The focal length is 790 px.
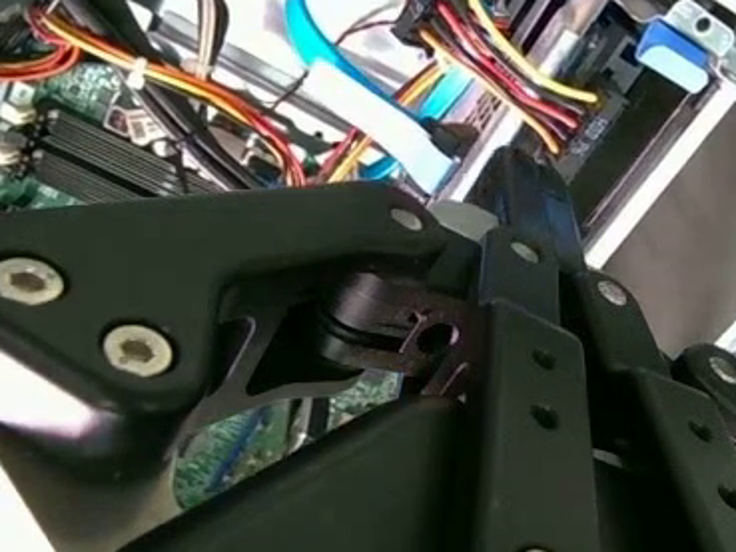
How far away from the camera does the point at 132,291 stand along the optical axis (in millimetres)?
81

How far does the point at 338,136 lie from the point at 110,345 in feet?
0.949

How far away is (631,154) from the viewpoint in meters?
0.191

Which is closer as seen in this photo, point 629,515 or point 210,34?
point 629,515

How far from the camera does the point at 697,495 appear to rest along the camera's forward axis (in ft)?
0.259

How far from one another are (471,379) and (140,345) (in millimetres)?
37

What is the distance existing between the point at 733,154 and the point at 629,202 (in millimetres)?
103

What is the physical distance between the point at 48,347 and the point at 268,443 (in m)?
0.315

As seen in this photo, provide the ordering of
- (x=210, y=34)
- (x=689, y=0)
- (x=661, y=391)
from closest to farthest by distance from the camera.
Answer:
(x=661, y=391) < (x=689, y=0) < (x=210, y=34)

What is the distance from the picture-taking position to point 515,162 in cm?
15.5

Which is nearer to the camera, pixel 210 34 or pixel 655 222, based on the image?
pixel 210 34

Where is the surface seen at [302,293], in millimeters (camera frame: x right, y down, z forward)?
(-8, 2, 105)

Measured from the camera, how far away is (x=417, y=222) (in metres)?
0.118

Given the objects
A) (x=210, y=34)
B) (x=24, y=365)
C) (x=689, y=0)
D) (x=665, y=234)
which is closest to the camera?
(x=24, y=365)

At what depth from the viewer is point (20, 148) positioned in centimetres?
34.0

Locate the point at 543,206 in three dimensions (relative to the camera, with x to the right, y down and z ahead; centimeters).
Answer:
(3.3, -1.3, 14.3)

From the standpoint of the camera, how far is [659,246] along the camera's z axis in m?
0.299

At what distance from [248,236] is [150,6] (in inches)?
10.50

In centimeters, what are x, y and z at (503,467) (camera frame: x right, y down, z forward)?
(1.3, 1.8, 7.3)

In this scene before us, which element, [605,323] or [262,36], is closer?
[605,323]

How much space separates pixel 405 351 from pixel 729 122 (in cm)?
22.4

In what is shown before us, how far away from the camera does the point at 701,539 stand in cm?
7.4

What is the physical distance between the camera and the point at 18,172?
342 mm
